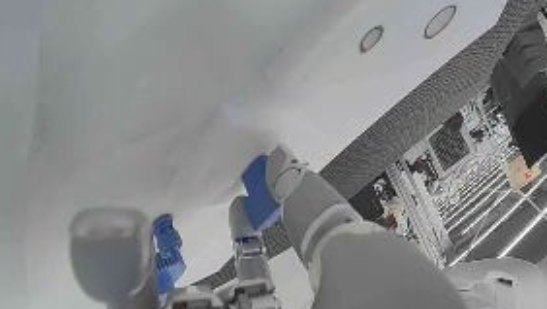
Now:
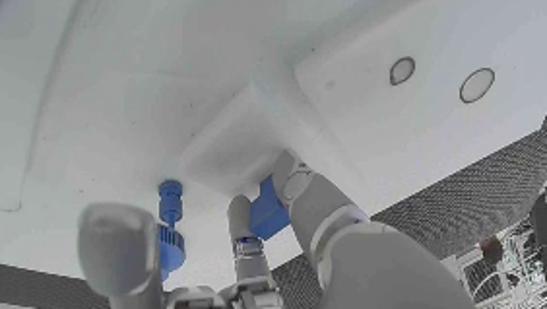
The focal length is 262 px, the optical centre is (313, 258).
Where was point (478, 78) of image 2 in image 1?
[441, 16]
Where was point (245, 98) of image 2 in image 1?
[221, 120]
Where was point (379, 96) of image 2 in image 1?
[350, 66]
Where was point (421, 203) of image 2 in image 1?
[389, 118]
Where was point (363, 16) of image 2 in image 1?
[331, 4]
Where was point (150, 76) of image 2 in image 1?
[122, 151]
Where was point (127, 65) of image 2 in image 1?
[94, 155]
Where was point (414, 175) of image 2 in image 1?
[382, 106]
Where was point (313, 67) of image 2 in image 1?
[286, 70]
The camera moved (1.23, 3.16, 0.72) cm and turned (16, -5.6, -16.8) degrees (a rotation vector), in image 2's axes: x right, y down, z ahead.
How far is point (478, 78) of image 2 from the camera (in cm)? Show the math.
Same point in image 1: (441, 16)
Lens distortion: too large to triangulate
Estimated depth ≈ 11.0 cm
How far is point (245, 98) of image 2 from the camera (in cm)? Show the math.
Same point in image 1: (221, 120)
Lens distortion: too large to triangulate
Estimated depth ≈ 10.3 cm
